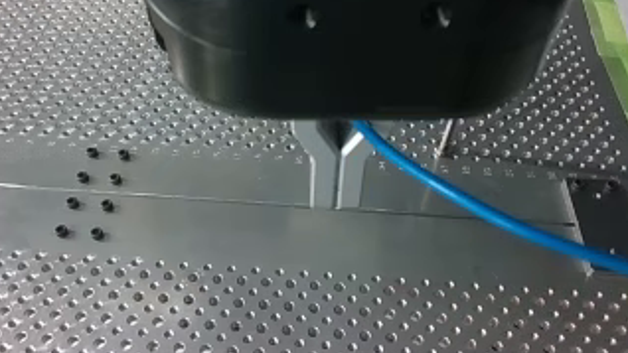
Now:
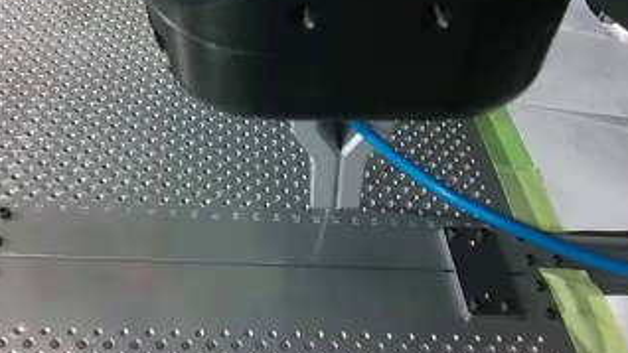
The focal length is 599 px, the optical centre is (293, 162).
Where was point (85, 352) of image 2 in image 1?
[196, 284]
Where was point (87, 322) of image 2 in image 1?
[198, 257]
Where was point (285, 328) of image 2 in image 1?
[389, 274]
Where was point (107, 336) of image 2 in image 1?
[216, 271]
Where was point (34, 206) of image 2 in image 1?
[150, 149]
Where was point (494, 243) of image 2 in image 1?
[623, 196]
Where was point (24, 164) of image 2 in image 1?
[141, 111]
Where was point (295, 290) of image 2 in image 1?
[400, 237]
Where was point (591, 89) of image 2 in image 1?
out of view
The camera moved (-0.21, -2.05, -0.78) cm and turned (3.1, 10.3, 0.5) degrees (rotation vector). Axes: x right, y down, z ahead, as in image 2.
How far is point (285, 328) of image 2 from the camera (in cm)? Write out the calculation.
Match in image 1: (389, 274)
Lens distortion: small
With the camera's turn undone = (389, 274) rotated by (-3.1, -10.3, -0.5) degrees = (282, 306)
Parallax in y = 306 - 328 = -22 px
Pixels from centre = 306 - 162 = 144 px
Depth = (focal length * move down - pixels from centre * move ahead) / parallax = (599 * (-2.05) - 144 * (-0.78)) / (-22) = (-1227.95 - (-112.32)) / (-22) = -1115.63 / (-22) = 50.7 cm
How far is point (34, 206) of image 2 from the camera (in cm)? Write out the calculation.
Match in image 1: (150, 149)
Lens distortion: small
With the camera's turn undone = (150, 149) rotated by (-3.1, -10.3, -0.5) degrees = (30, 184)
Parallax in y = 184 - 206 = -22 px
Pixels from centre = 184 - 162 = 22 px
Depth = (focal length * move down - pixels from centre * move ahead) / parallax = (599 * (-2.05) - 22 * (-0.78)) / (-22) = (-1227.95 - (-17.16)) / (-22) = -1210.79 / (-22) = 55.0 cm
